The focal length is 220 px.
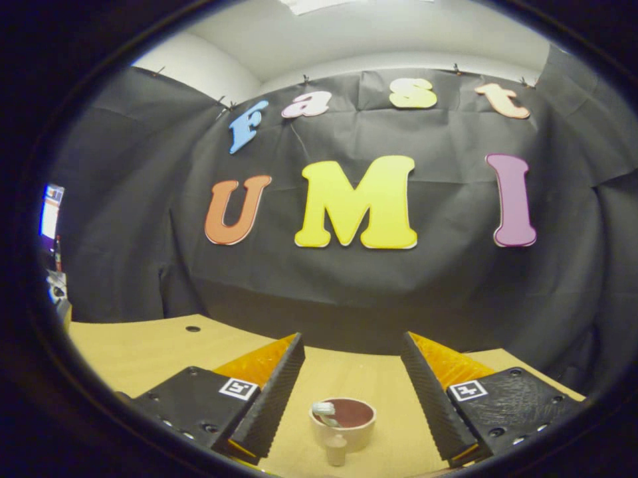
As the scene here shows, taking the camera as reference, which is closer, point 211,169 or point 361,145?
point 361,145

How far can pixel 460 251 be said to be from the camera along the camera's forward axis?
0.449 metres

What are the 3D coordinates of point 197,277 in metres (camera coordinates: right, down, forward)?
(-0.518, 0.173, 0.766)

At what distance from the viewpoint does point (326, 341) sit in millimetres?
581

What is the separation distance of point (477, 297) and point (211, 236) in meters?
0.951

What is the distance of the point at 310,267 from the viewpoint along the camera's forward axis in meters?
0.610

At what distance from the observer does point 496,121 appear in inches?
17.19

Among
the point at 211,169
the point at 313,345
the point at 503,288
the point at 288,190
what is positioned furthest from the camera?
the point at 211,169

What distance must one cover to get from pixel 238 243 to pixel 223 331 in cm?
37.0

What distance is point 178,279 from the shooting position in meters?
0.749

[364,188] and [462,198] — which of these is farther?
[364,188]

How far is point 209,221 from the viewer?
820mm

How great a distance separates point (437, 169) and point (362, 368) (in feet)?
2.190

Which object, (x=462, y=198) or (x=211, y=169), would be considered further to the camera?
(x=211, y=169)

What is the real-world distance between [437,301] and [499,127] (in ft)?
2.349

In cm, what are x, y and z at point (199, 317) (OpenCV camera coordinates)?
(-53.0, 36.5, 74.4)

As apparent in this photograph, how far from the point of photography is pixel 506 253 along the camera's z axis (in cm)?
39.3

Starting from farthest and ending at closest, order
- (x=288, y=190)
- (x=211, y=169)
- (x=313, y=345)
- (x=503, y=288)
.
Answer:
(x=211, y=169), (x=288, y=190), (x=313, y=345), (x=503, y=288)

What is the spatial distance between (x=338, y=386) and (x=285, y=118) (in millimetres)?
1098

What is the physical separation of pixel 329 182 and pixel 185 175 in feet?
2.739

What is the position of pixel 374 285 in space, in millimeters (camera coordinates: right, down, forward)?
(142, 139, 527)

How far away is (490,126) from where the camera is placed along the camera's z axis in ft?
1.477

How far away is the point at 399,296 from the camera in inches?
19.68
